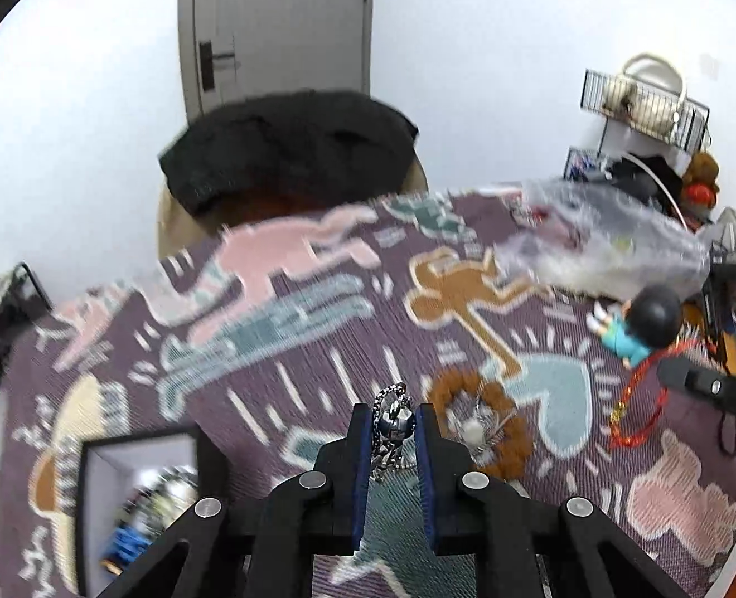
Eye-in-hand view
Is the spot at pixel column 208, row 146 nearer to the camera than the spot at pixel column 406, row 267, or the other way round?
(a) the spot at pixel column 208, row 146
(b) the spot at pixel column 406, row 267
b
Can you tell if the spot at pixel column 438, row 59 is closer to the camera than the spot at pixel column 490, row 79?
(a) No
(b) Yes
a
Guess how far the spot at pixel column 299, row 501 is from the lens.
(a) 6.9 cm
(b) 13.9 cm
a
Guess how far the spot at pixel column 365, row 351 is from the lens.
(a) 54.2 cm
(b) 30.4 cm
b
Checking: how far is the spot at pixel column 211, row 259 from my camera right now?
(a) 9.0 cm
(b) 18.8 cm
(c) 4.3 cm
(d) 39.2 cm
d
